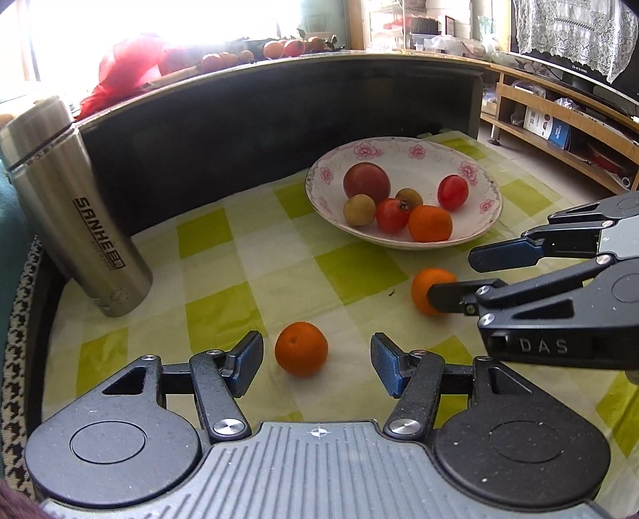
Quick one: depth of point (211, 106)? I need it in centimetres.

About 24 centimetres.

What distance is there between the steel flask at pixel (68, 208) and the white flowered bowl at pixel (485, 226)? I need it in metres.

approx 0.31 metres

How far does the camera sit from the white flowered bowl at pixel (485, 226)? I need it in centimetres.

Looks like 21 centimetres.

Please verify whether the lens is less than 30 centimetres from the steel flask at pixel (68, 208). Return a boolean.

true

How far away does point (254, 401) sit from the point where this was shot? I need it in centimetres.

Around 16 centimetres.

